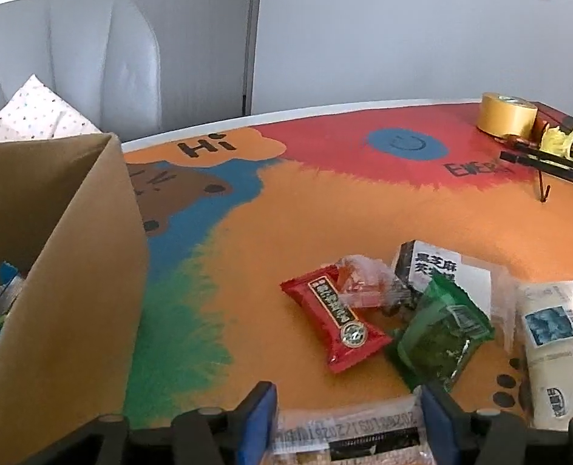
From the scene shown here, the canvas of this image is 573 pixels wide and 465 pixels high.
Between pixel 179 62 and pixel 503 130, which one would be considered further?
pixel 179 62

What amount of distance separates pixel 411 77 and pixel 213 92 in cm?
105.7

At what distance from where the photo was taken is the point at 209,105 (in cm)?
200.4

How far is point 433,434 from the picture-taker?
0.357ft

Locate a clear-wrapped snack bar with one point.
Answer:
(349, 442)

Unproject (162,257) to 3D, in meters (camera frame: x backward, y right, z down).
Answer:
(-0.295, -0.083, 0.016)

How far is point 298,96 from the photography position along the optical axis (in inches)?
67.76

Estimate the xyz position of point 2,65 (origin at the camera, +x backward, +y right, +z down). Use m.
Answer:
(-0.768, -0.605, -0.363)

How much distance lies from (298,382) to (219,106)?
1.965 metres

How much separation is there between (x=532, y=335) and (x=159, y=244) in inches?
9.68

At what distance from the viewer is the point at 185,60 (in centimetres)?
182.5

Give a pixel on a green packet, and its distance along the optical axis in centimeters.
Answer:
(440, 343), 20.9 centimeters

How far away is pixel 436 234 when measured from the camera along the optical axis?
0.336 m

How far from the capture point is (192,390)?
0.209 meters

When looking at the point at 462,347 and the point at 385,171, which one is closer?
the point at 462,347

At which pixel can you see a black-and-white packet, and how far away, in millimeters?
[446, 270], 248 millimeters

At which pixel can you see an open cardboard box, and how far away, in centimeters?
(68,267), 13.9 centimeters

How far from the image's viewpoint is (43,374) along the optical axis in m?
0.111

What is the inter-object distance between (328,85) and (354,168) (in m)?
1.210

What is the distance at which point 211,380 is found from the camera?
8.44 inches

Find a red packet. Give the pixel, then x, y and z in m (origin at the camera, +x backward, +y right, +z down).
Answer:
(336, 318), at (-0.233, 0.026, 0.045)

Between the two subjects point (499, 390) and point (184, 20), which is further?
point (184, 20)

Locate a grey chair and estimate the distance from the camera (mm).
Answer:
(56, 60), 848 mm
